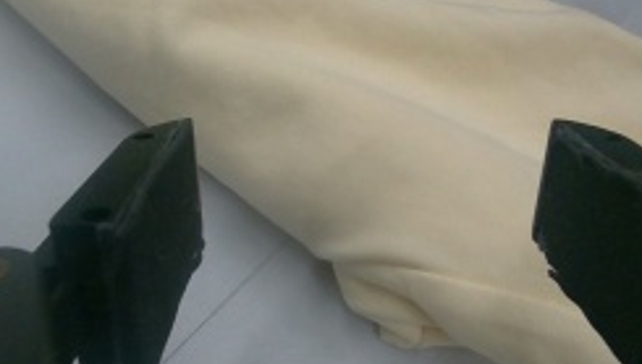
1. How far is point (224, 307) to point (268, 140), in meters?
Somewhere around 0.052 meters.
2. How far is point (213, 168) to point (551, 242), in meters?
Somewhere around 0.101 meters.
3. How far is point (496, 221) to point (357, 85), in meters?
Somewhere around 0.055 meters.
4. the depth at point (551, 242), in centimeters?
Maybe 10.6 centimeters.
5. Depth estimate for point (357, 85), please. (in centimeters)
Close to 16.7 centimeters.
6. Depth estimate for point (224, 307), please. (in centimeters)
The camera is 16.8 centimeters from point (224, 307).
